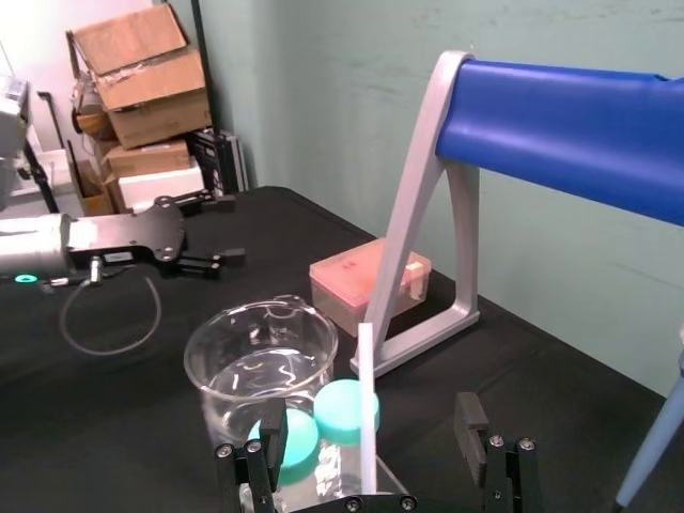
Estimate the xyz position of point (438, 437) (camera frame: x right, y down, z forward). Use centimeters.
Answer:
(7.5, 14.2, 34.0)

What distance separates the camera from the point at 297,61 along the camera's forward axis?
1.188 m

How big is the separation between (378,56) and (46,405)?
33.80 inches

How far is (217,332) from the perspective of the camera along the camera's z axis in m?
0.291

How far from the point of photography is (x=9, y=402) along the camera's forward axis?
0.380 metres

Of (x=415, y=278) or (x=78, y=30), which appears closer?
(x=415, y=278)

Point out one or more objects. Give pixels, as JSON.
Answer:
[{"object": "rod", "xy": [367, 385]}]

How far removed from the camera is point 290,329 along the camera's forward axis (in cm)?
31.0

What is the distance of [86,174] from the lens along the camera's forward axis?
7.123 feet

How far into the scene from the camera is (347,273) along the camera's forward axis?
46.8cm

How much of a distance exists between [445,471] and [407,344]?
12.5 cm

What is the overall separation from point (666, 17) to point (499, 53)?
23.2 centimetres

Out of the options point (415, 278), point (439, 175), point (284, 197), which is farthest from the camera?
point (284, 197)

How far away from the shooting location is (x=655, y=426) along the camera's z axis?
0.685ft

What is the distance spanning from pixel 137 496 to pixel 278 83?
1.255 m

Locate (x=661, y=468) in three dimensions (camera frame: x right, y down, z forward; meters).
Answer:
(0.236, 0.154, 0.313)

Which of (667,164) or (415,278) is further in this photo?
(415,278)

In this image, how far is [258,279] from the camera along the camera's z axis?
1.816 ft
